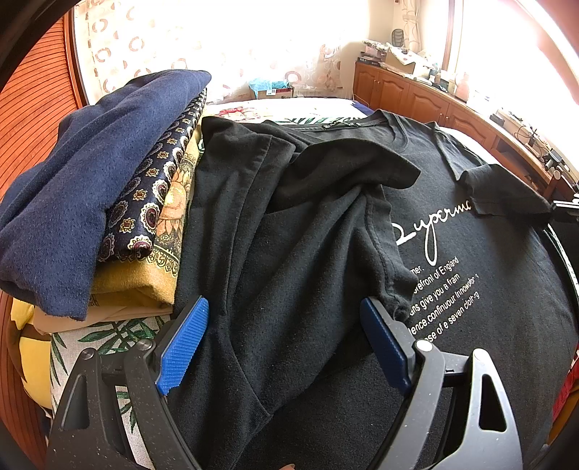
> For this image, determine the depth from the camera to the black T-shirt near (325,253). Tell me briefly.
Around 12.4 cm.
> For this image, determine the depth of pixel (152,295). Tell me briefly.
Around 9.6 cm.
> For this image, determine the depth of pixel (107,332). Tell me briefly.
Around 10.2 cm.
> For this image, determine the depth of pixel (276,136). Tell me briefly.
Around 18.6 cm.
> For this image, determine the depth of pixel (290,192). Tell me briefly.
Around 15.4 cm.
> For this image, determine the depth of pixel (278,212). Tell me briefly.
Around 14.7 cm.
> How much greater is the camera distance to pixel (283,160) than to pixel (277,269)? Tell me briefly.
by 4.7 cm
